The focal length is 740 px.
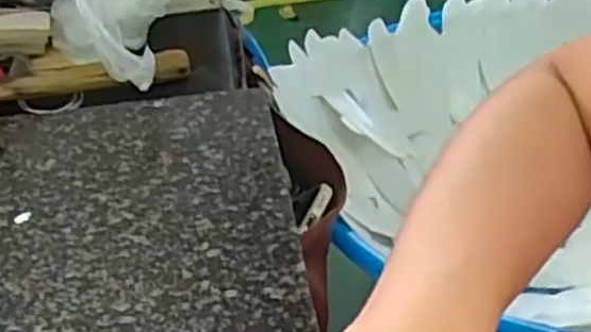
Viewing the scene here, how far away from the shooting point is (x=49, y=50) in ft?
2.123

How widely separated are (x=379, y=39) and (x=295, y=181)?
30.0 cm

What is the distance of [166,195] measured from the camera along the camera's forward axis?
0.479 meters

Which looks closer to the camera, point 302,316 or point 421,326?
point 421,326

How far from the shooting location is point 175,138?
20.67 inches

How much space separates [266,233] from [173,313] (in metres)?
0.081

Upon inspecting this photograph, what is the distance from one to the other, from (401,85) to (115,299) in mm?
565

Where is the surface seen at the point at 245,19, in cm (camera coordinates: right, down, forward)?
(-6.9, -19.1, 98.2)

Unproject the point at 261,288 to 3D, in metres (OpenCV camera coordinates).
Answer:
(-0.020, 0.070, 0.416)

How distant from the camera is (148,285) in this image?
0.419 m

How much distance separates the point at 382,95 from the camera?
0.884m

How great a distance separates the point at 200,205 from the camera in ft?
1.544

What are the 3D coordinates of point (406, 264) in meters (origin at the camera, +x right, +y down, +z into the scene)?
(0.042, 0.038, 0.291)

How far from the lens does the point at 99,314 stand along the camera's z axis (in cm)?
40.1

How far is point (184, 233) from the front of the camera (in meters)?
0.450

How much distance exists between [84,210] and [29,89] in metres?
0.154

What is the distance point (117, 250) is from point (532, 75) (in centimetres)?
24.9

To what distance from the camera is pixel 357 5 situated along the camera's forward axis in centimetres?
214.5

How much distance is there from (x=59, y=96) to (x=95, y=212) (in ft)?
0.508
